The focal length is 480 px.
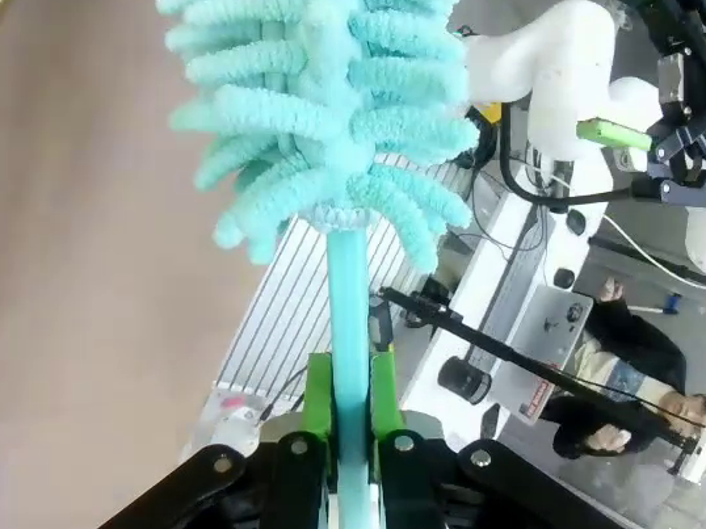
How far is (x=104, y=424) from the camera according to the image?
54.7 centimetres

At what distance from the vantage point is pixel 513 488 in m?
0.089

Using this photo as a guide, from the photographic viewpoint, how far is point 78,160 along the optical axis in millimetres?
438

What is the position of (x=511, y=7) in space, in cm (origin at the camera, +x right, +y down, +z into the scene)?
(80.8, -130.5, 208.8)

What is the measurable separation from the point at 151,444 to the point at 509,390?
913 mm

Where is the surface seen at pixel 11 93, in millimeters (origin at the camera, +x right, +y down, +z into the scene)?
(-341, -171, 367)

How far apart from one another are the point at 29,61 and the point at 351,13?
1.497ft

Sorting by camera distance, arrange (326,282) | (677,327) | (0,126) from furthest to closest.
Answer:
(677,327), (326,282), (0,126)

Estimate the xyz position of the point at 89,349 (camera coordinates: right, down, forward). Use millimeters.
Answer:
(-317, 103, 509)

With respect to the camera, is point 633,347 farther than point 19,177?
Yes

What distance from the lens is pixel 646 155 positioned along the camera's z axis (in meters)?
0.212

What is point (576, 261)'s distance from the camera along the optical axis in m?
1.381

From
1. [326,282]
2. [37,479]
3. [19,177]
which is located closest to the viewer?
[19,177]

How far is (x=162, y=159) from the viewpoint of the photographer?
0.500 metres

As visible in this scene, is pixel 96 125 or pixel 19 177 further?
pixel 96 125

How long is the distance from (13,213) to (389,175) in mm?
474

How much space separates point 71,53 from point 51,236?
197mm

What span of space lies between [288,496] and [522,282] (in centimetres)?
116.8

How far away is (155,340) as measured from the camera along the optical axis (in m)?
0.566

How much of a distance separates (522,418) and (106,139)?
3.520ft

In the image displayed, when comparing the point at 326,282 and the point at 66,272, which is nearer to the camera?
the point at 66,272

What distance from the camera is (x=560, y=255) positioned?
128.8 cm

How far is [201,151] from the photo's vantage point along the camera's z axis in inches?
20.79
